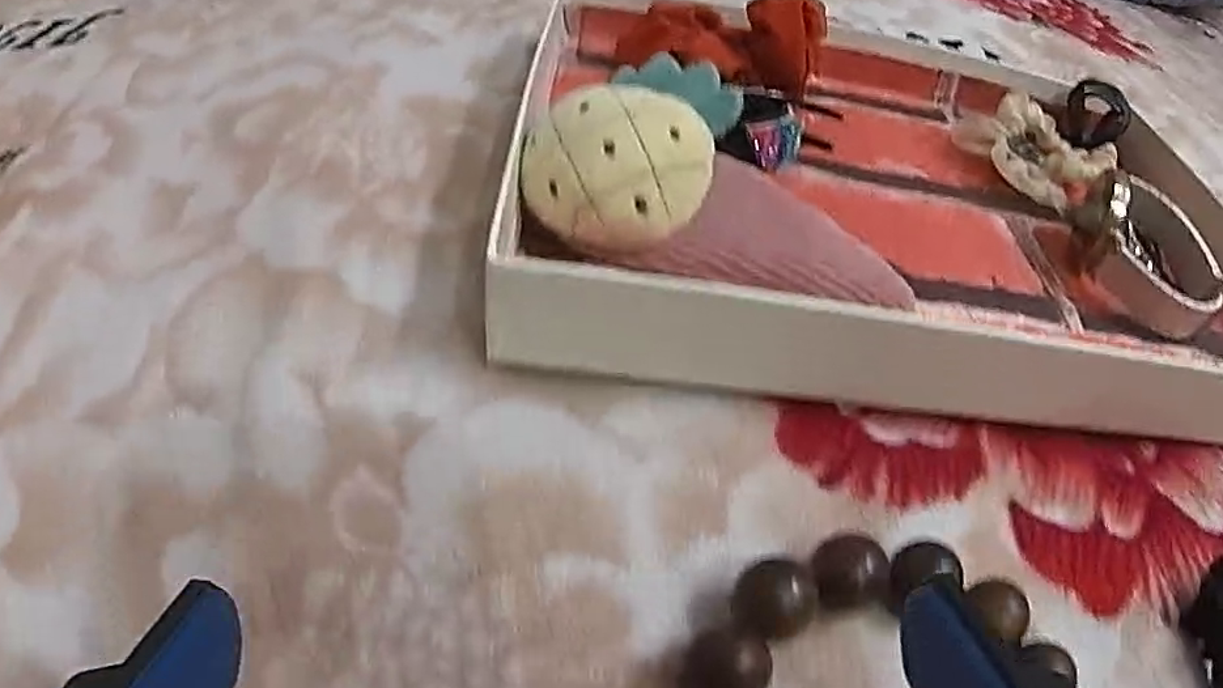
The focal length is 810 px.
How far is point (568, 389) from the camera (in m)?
0.218
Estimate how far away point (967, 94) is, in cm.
38.0
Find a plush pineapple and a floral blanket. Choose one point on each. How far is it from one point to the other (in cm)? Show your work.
Plush pineapple: pixel (620, 162), depth ≈ 22.8 cm
Floral blanket: pixel (54, 280), depth ≈ 23.3 cm
Offset across the image ≈ 19.1 cm
Depth offset = 23.3 - 22.8 = 0.5 cm
Distance = √(offset across the image² + depth offset²) = √(19.1² + 0.5²) = 19.1 cm
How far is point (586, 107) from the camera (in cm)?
24.1
